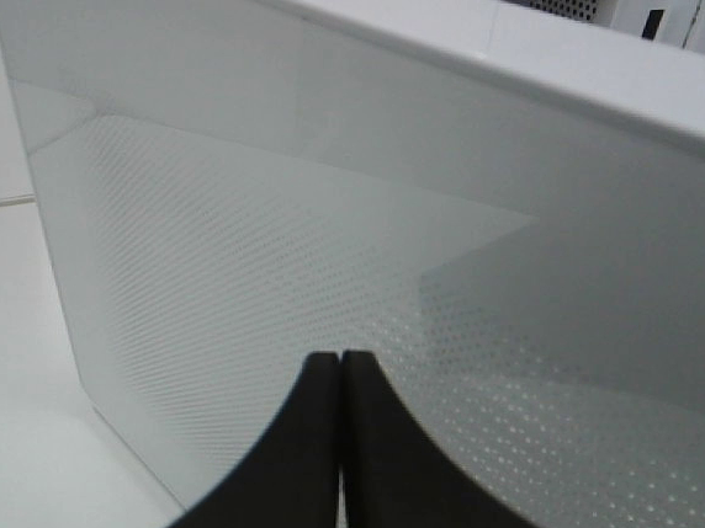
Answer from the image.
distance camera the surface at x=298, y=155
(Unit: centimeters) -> In this image, the depth of the surface at x=298, y=155 is roughly 12.7 centimeters.
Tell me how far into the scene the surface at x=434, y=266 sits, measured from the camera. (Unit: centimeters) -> The estimated depth of the surface at x=434, y=266 from the camera is 11.5 centimeters.
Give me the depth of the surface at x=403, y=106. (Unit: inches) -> The distance between the lens and the surface at x=403, y=106 is 4.1 inches.
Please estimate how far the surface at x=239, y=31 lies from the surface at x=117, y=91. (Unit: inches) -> The vector from the surface at x=239, y=31 to the surface at x=117, y=91 has a length of 2.3 inches.
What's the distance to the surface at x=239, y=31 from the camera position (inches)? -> The distance between the lens and the surface at x=239, y=31 is 4.8 inches.
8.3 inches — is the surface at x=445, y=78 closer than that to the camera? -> yep
